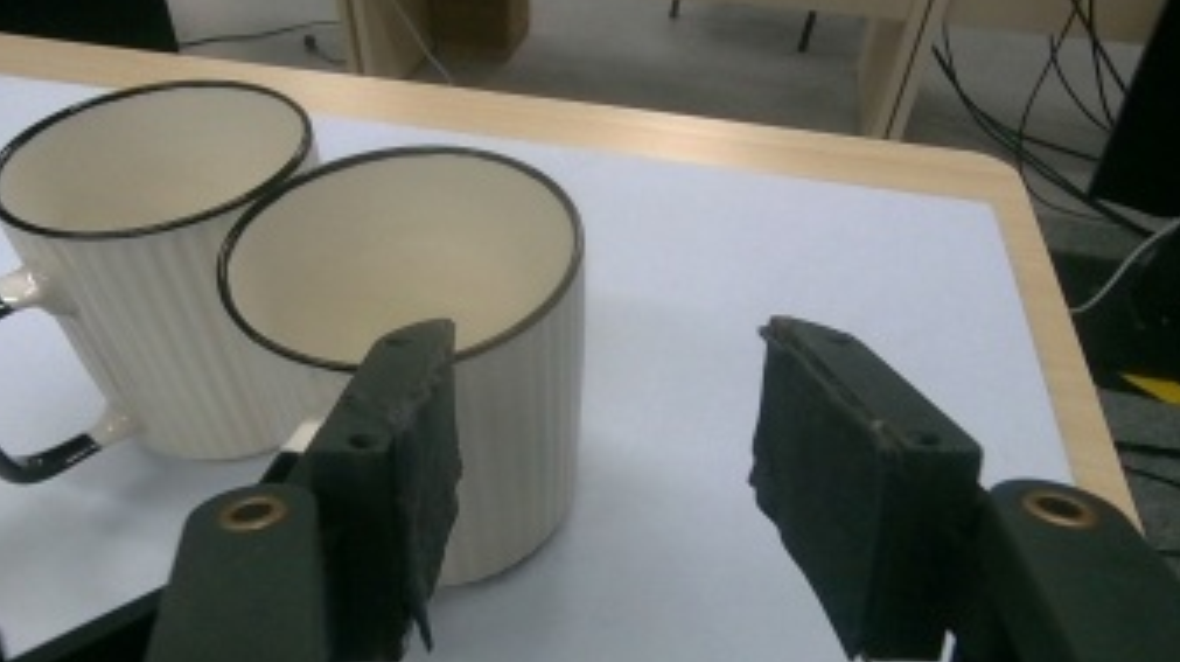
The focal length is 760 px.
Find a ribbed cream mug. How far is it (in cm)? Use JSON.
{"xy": [124, 183], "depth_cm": 24.6}
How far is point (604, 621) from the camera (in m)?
0.21
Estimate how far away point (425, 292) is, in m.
0.23
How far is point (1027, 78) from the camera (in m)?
1.97
